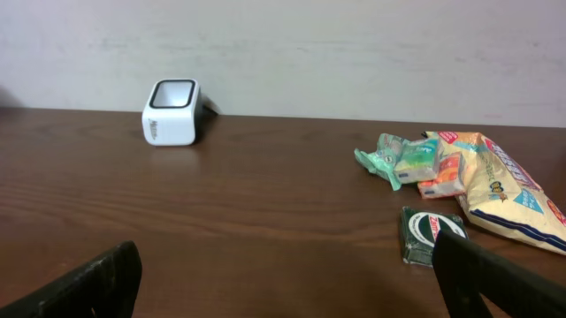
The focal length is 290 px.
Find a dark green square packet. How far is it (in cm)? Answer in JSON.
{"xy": [423, 223], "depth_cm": 31.6}
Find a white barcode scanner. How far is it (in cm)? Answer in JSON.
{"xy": [172, 114], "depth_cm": 47.7}
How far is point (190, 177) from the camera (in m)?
0.429
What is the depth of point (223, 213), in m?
0.361
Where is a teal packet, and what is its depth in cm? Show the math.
Position in the image: (380, 160)
Edges: (355, 156), (396, 163)
Apparent size = √((396 - 355)² + (163 - 156)²) = 42 px
Physical size ≈ 5.9 cm
Distance from the camera = focal length · physical size / apparent size = 290 · 5.9 / 42 = 40.7 cm
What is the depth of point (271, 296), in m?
0.266
